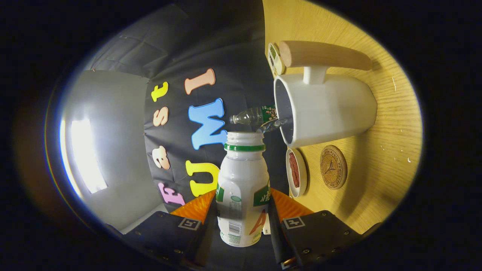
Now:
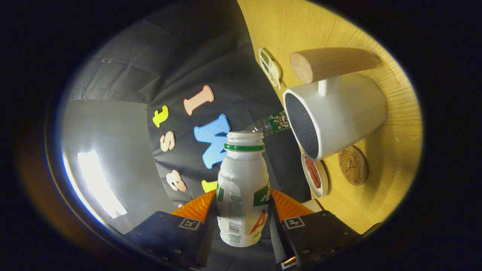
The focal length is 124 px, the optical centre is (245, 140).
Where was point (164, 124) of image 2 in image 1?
[161, 99]
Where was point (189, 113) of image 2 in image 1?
[188, 93]
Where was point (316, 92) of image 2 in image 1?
[301, 80]
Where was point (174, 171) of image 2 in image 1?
[161, 146]
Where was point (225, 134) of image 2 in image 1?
[218, 118]
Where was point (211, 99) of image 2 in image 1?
[212, 82]
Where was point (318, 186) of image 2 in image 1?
[296, 185]
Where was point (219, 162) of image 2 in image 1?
[206, 145]
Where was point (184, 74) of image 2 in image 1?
[192, 55]
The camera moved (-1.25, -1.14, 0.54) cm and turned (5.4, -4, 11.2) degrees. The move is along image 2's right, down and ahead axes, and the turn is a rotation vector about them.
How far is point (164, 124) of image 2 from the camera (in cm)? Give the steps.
In image 1: (161, 99)
Lens distortion: too large to triangulate
Depth ≈ 88.1 cm
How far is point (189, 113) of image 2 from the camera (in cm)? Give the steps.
In image 1: (188, 93)
Lens distortion: too large to triangulate
Depth ≈ 81.4 cm
